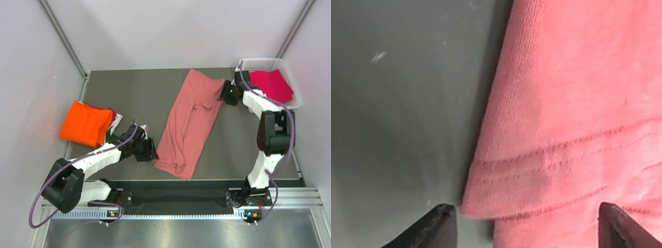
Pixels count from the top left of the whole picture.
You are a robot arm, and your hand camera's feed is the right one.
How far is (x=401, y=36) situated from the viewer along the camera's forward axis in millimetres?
126

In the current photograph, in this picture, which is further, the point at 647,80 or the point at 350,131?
the point at 647,80

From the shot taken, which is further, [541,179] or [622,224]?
[541,179]

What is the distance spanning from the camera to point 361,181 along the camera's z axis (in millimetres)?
139

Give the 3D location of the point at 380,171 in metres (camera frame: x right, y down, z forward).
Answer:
(-0.033, 0.014, 0.141)

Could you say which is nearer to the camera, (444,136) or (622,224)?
(622,224)

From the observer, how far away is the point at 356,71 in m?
0.125

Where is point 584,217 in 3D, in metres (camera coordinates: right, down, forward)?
(0.033, 0.035, 0.181)

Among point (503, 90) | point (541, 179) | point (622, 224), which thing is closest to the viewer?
point (622, 224)

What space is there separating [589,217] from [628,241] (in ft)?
0.255

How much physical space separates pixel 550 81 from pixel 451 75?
0.104 ft

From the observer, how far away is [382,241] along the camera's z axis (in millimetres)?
152

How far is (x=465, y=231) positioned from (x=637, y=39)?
0.280 feet

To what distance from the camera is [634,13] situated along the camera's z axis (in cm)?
15.2

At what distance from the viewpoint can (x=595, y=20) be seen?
146 millimetres

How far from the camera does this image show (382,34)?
0.404ft

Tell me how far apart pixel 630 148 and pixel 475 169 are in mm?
61

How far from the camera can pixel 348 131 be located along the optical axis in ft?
0.430

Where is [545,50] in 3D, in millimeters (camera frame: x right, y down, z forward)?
(14, -21, 143)

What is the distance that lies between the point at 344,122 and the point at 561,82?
0.065 metres

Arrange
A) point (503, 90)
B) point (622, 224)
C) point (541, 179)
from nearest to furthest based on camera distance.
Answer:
1. point (622, 224)
2. point (503, 90)
3. point (541, 179)

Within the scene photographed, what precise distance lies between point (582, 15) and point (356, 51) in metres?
0.065

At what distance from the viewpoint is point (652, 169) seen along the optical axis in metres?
0.189
